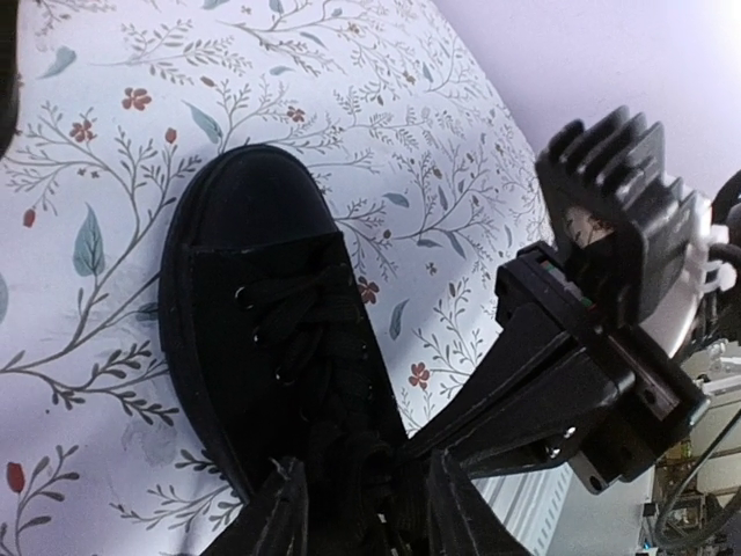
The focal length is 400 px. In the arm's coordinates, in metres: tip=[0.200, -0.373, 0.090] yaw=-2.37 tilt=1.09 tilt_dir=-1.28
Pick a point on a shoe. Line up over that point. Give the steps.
Shoe: at (279, 373)
Going straight down, the gripper lands at: (311, 468)
Offset right in the picture ~ -0.003 m
Offset up in the picture ~ 0.033 m
Picture right, in the arm's axes = (cos(yaw), sin(yaw)) = (cos(-2.37), sin(-2.37)) = (-0.717, -0.697)
Picture up, in the arm's axes = (-sin(yaw), cos(yaw)) = (0.697, -0.717)
Move = offset right * picture right + offset up * picture up = -0.003 * (-0.717, -0.697) + 0.033 * (0.697, -0.717) = (0.025, -0.022) m
New position = tip + move = (0.200, -0.373) + (0.025, -0.022) = (0.225, -0.395) m
Length of the move = sqrt(0.025**2 + (-0.022)**2) = 0.033 m
Lined up before the move (within 0.02 m)? 0.033 >= 0.02, so no
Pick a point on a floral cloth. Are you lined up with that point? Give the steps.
Floral cloth: at (140, 89)
Going straight down, the gripper lands at: (311, 468)
Offset right in the picture ~ -0.089 m
Offset up in the picture ~ 0.166 m
Picture right, in the arm's axes = (cos(yaw), sin(yaw)) = (cos(-2.37), sin(-2.37)) = (-0.717, -0.697)
Picture up, in the arm's axes = (-sin(yaw), cos(yaw)) = (0.697, -0.717)
Move = offset right * picture right + offset up * picture up = -0.089 * (-0.717, -0.697) + 0.166 * (0.697, -0.717) = (0.180, -0.057) m
New position = tip + move = (0.200, -0.373) + (0.180, -0.057) = (0.380, -0.430) m
Length of the move = sqrt(0.180**2 + (-0.057)**2) = 0.189 m
Lined up (within 0.02 m)? 0.189 >= 0.02, so no
